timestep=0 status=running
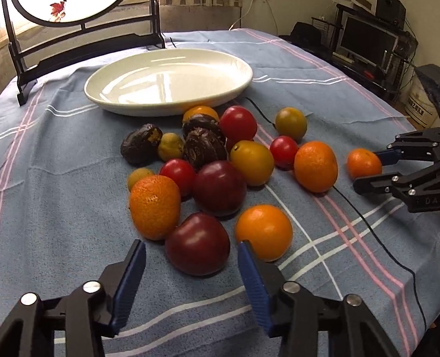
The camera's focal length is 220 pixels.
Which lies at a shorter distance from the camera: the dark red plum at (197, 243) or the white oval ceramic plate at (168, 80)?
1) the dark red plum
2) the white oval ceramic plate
1) the dark red plum
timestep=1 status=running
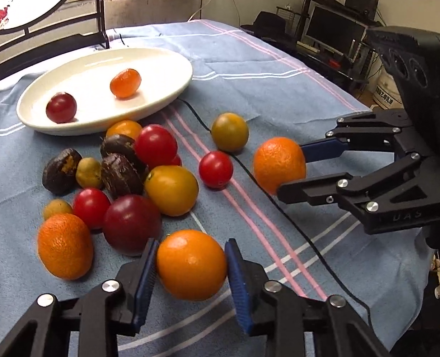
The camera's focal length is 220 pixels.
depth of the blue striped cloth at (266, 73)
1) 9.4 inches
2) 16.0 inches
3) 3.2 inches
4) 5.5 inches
2) 16.0 inches
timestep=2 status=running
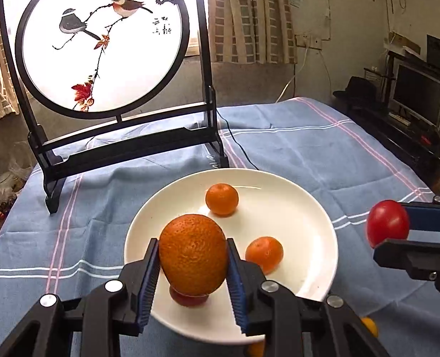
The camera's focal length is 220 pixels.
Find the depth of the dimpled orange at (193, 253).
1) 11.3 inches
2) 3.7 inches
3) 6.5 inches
2) 3.7 inches
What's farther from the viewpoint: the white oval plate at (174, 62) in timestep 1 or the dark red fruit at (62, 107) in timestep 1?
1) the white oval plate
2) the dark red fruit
1) the white oval plate
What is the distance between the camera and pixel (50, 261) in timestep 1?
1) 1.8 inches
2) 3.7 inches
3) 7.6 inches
2) 3.7 inches
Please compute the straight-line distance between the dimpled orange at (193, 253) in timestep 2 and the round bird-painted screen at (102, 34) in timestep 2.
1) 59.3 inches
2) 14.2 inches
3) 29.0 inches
2) 14.2 inches
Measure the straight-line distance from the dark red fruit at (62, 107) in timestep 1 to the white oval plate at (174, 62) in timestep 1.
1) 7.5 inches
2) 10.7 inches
1) 7.5 inches
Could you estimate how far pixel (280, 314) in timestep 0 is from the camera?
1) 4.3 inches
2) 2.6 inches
2) 2.6 inches
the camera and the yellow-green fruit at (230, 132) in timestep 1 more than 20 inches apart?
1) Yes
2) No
2) No
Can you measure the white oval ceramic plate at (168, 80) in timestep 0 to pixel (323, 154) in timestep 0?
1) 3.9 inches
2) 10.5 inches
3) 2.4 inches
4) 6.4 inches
2) 10.5 inches
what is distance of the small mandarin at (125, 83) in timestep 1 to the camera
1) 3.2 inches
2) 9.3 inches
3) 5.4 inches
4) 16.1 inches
2) 9.3 inches
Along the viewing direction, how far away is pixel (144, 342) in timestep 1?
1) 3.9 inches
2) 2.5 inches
1) 3.9 inches
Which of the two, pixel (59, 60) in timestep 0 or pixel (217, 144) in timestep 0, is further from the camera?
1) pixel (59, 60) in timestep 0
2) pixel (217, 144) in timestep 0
1) pixel (59, 60) in timestep 0
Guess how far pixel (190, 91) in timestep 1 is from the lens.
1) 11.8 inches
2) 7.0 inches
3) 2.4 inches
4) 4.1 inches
1) 11.8 inches
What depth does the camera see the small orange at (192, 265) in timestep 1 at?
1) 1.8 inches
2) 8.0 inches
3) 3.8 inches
3) 3.8 inches
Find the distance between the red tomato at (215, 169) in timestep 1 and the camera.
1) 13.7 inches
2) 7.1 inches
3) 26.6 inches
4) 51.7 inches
2) 7.1 inches
